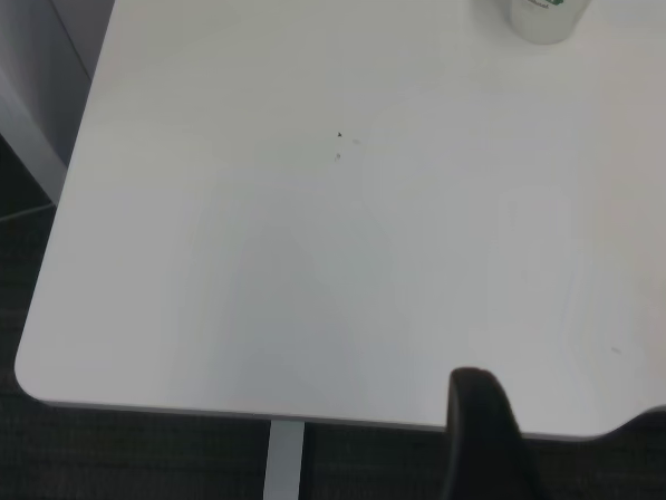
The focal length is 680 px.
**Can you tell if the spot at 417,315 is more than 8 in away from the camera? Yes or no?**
yes

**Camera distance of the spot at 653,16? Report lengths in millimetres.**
about 625 mm

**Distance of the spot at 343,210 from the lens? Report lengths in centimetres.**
about 54 cm

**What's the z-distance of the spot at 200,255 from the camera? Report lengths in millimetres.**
about 531 mm

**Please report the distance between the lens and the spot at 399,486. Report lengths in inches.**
about 52 in

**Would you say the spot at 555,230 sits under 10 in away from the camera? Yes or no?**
no

